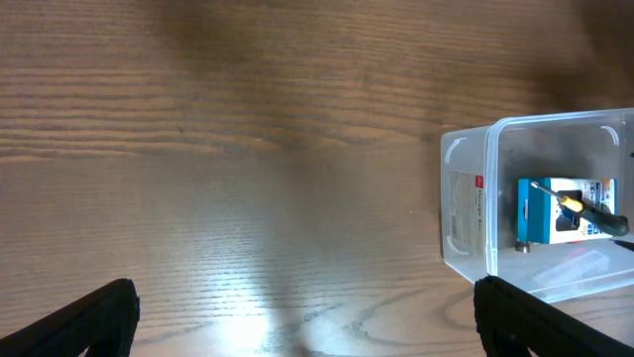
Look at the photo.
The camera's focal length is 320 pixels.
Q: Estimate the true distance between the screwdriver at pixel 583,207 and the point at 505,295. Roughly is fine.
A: 40 cm
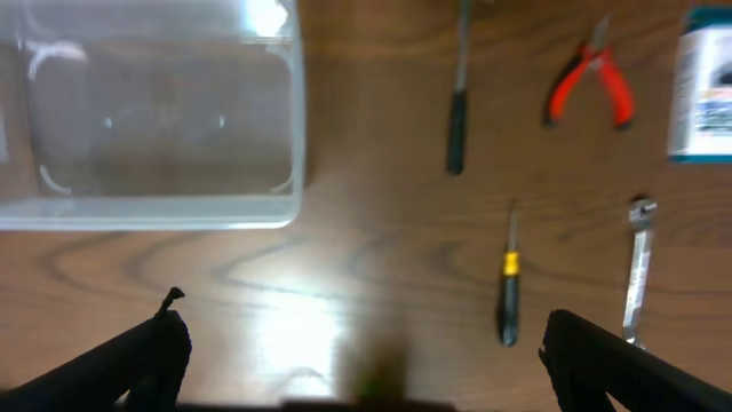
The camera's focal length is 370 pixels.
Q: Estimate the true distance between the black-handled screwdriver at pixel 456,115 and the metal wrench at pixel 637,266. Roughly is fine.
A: 25 cm
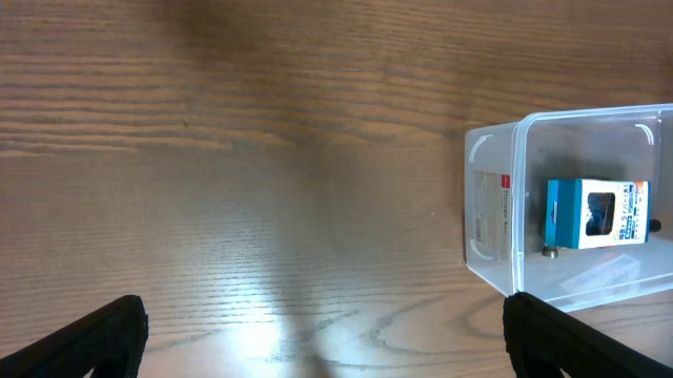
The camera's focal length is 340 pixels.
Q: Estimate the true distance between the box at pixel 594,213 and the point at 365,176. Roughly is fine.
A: 26 cm
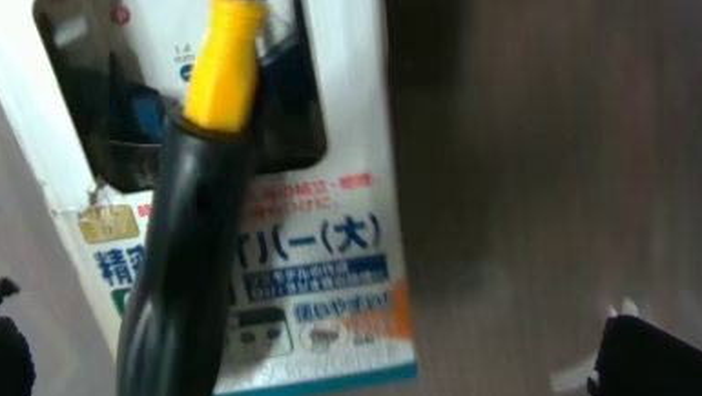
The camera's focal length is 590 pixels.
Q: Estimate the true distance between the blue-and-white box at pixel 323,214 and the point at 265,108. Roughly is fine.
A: 3 cm
